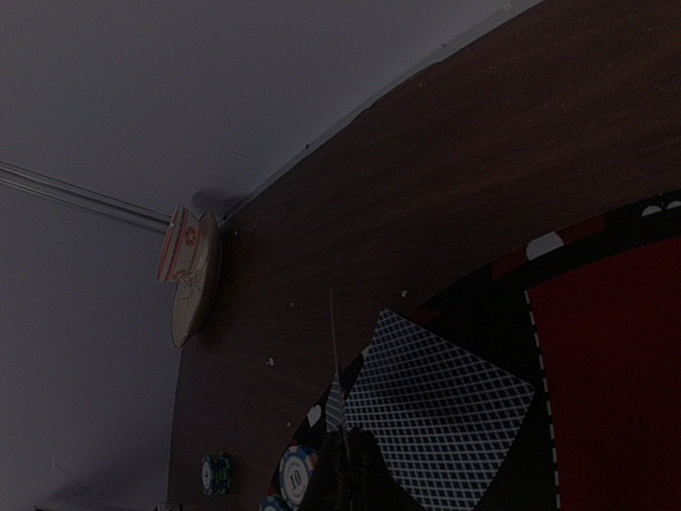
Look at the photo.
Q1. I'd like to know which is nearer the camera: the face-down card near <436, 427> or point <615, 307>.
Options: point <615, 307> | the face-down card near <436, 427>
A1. point <615, 307>

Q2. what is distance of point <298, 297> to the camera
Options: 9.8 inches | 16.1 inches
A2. 9.8 inches

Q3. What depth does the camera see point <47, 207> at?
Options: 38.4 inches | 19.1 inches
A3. 19.1 inches

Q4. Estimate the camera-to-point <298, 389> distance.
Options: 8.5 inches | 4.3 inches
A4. 8.5 inches

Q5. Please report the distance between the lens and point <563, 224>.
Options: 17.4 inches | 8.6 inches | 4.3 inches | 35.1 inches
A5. 4.3 inches

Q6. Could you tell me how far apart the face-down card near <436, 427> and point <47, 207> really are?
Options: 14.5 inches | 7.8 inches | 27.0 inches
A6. 27.0 inches

